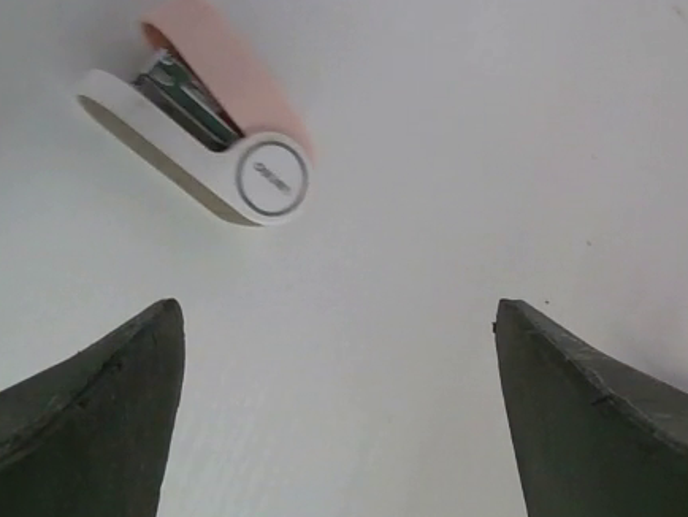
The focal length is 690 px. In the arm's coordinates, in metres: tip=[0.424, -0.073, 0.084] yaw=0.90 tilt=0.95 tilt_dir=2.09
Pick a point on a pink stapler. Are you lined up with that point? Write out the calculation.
Pink stapler: pixel (202, 113)
Spot straight below the gripper: (233, 288)
Offset right in the image ~ -0.016 m
Offset up in the image ~ 0.050 m
Image right, in the arm's axes = (cos(yaw), sin(yaw)) = (cos(0.90), sin(0.90)) = (0.622, 0.783)
Image up, in the arm's axes = (-sin(yaw), cos(yaw)) = (-0.783, 0.622)
Move = offset right * image right + offset up * image up = -0.016 * (0.622, 0.783) + 0.050 * (-0.783, 0.622) = (-0.049, 0.019) m
Target = tip + move = (0.424, -0.073) + (-0.049, 0.019) = (0.375, -0.054) m
Length of the move = sqrt((-0.049)**2 + 0.019**2) = 0.053 m
Lined up (within 0.02 m)? 0.053 >= 0.02, so no
